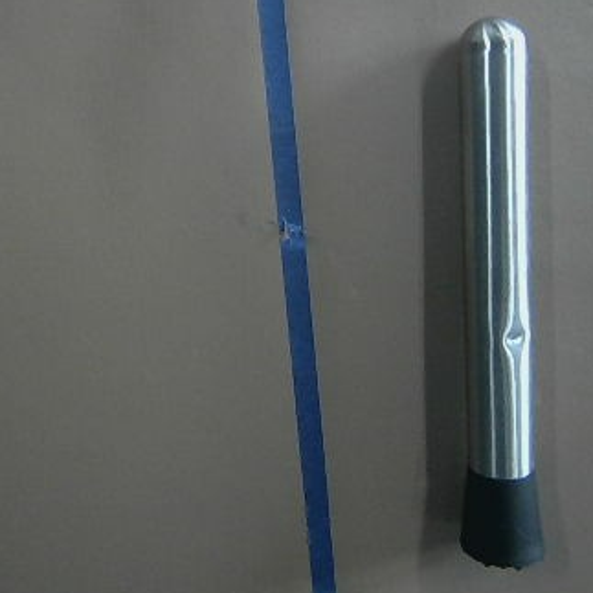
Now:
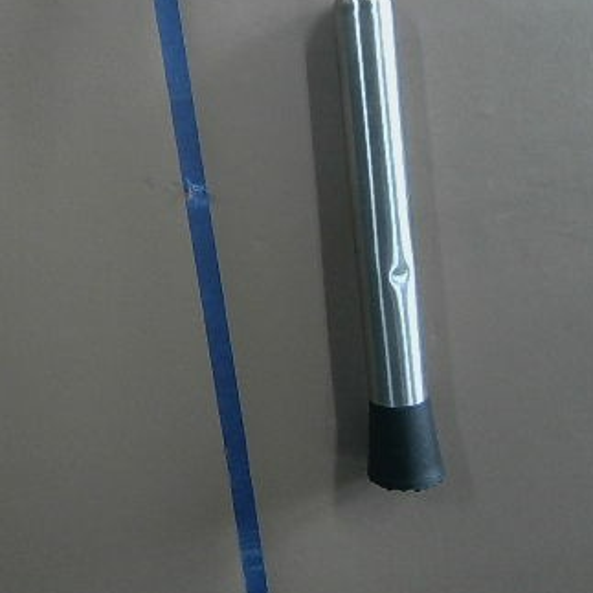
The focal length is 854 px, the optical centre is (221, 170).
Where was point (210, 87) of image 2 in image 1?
[315, 121]
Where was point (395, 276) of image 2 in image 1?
[509, 340]
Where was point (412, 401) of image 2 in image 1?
[517, 473]
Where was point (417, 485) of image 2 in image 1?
[518, 563]
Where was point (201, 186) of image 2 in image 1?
[298, 226]
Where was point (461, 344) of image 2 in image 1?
[568, 410]
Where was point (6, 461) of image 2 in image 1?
[72, 505]
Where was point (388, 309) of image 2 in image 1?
[498, 375]
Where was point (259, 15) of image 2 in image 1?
[374, 46]
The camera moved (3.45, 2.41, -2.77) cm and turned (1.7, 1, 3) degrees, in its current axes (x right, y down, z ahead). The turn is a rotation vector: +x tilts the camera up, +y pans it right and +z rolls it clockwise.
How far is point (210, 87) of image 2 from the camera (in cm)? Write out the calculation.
Match in image 1: (315, 121)
Lens distortion: small
Without the rotation = (315, 121) rotated by (-1.7, -1, -3) degrees = (298, 142)
Parallax in x = 298 - 210 = 88 px
Pixels from centre = 298 - 221 = 77 px
Depth = (focal length × move right - pixels from centre × move ahead) / parallax = (854 × 3.45 - 77 × (-2.77)) / 88 = (2946.3 - (-213.29)) / 88 = 3159.59 / 88 = 35.9 cm
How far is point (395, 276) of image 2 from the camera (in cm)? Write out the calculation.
Match in image 1: (509, 340)
Lens distortion: small
Without the rotation = (509, 340) rotated by (-1.7, -1, -3) degrees = (503, 350)
Parallax in x = 503 - 395 = 108 px
Pixels from centre = 503 - 221 = 282 px
Depth = (focal length × move right - pixels from centre × move ahead) / parallax = (854 × 3.45 - 282 × (-2.77)) / 108 = (2946.3 - (-781.14)) / 108 = 3727.44 / 108 = 34.5 cm
